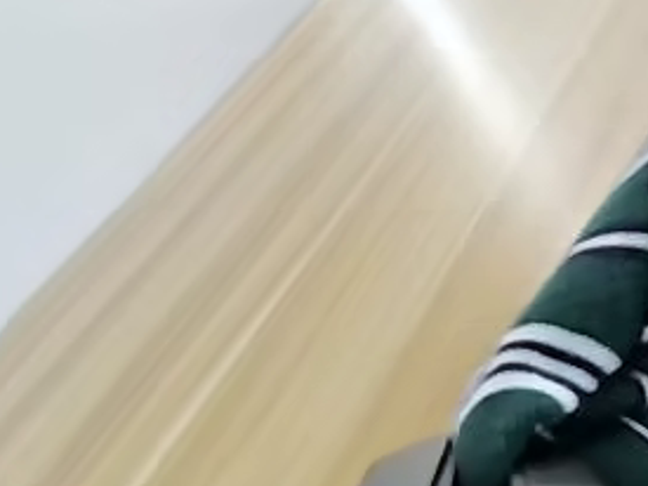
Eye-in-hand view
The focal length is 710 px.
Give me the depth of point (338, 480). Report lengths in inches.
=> 9.0 inches
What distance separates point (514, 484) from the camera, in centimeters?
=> 6.5 centimeters
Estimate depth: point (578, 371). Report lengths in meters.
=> 0.076 meters
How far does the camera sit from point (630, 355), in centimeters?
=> 7.8 centimeters
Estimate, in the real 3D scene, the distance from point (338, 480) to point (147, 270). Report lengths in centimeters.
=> 34.8 centimeters
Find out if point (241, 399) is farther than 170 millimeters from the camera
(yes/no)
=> yes
